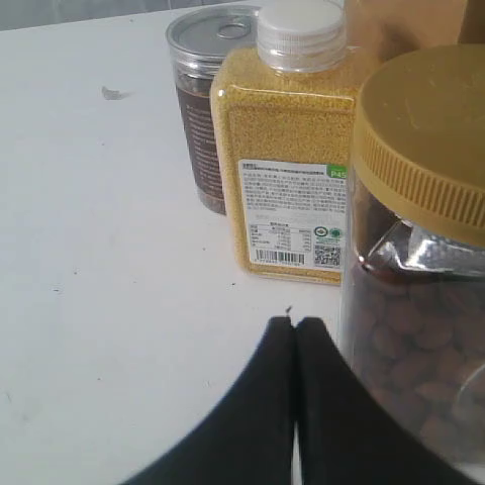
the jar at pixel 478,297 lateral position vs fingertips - 5.6 centimetres to the right
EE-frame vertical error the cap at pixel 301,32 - 7.2 centimetres up
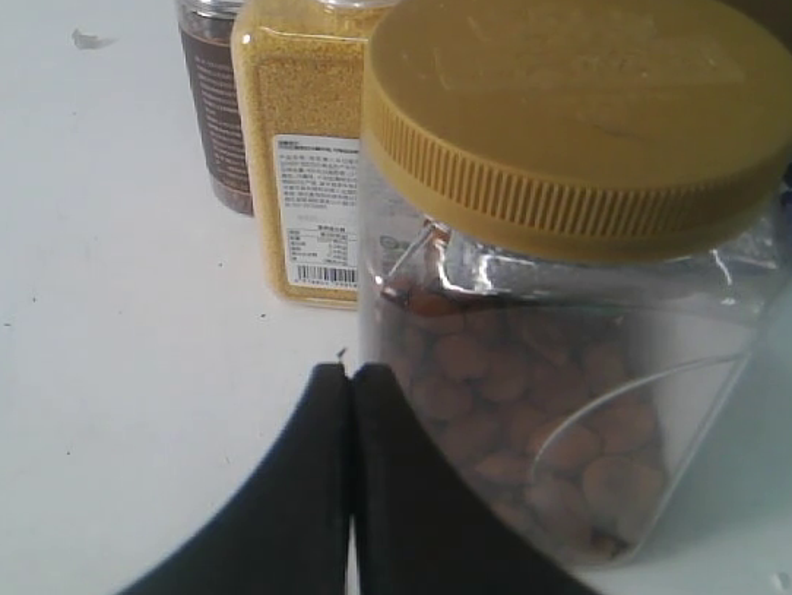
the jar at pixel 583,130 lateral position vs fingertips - 4.3 centimetres to the right
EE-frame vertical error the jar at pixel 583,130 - 4.1 centimetres up
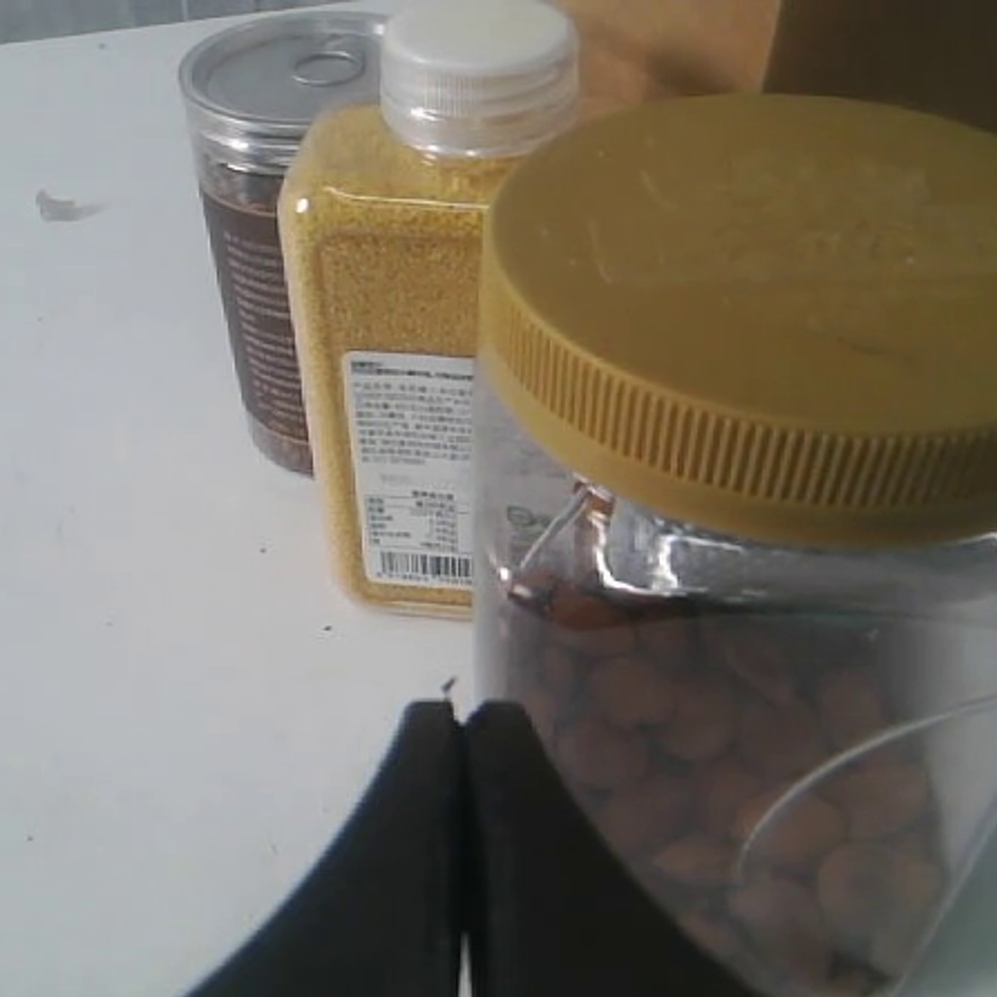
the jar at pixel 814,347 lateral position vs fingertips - 4.2 centimetres to the right
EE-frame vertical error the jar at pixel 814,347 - 4.1 centimetres up
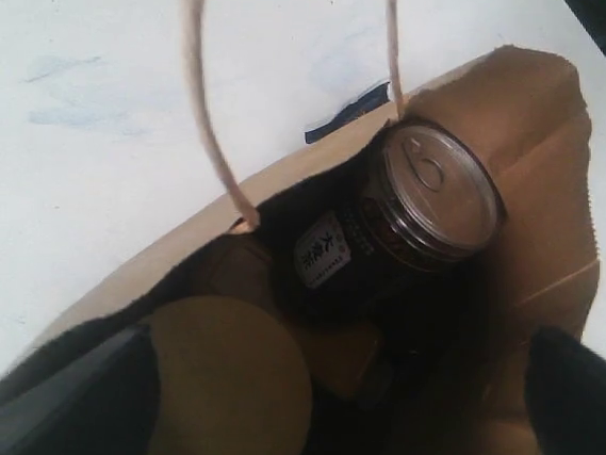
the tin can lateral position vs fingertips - 3.4 centimetres to the right
